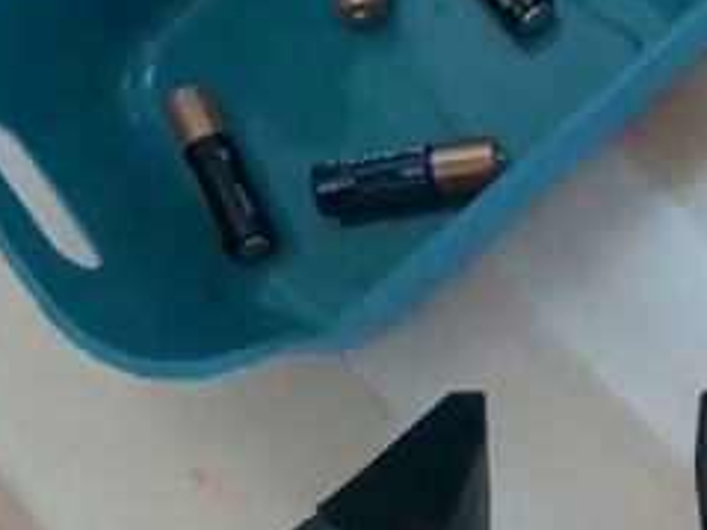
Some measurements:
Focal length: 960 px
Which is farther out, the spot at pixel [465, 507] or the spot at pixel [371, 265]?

spot at pixel [371, 265]

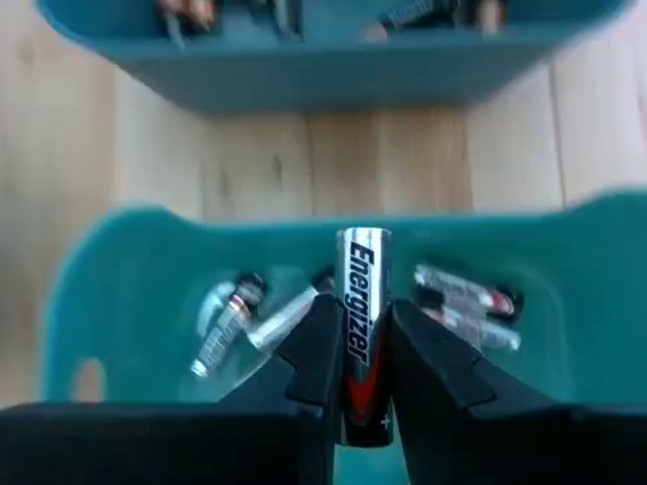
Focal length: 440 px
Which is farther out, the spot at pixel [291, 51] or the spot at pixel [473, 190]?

spot at pixel [473, 190]

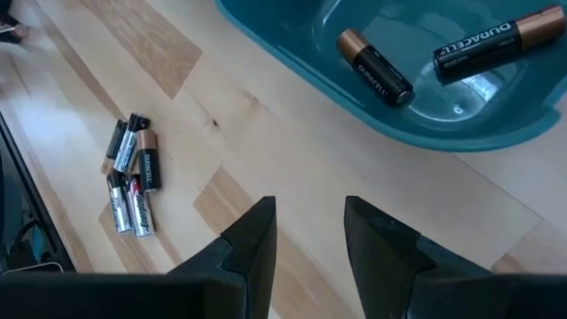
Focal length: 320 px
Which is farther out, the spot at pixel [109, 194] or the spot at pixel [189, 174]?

spot at pixel [109, 194]

